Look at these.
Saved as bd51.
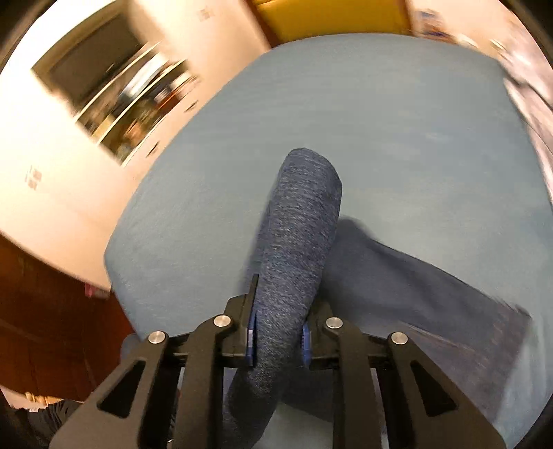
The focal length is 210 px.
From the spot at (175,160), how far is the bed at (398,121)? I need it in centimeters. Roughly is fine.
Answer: roughly 74 cm
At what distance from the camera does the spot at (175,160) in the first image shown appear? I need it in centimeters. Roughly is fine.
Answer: roughly 71 cm
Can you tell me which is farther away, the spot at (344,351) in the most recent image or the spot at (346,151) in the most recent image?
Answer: the spot at (346,151) in the most recent image
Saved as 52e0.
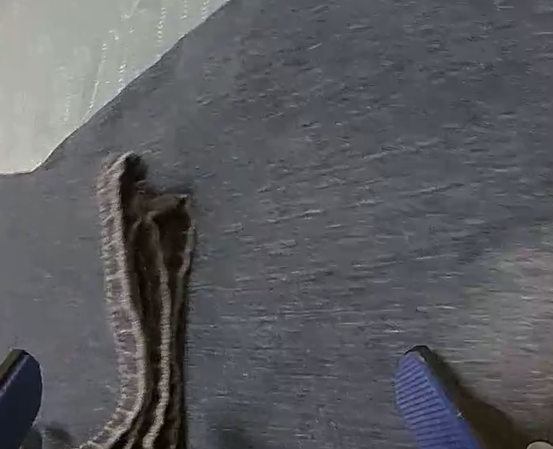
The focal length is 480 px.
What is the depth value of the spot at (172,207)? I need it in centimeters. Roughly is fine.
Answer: roughly 19 cm
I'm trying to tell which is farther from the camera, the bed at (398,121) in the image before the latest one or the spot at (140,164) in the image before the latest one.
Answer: the spot at (140,164) in the image before the latest one
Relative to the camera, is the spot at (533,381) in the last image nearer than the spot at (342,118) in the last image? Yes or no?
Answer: yes
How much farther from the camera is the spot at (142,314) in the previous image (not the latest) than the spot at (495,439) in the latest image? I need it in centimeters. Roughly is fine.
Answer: 35 cm
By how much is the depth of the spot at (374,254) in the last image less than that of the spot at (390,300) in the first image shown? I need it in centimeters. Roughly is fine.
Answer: 11 cm
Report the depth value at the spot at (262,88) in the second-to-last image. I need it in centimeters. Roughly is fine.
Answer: roughly 73 cm
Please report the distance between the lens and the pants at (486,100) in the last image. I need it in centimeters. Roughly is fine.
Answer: roughly 12 cm
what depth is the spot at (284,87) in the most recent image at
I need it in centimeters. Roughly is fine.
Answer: roughly 16 cm
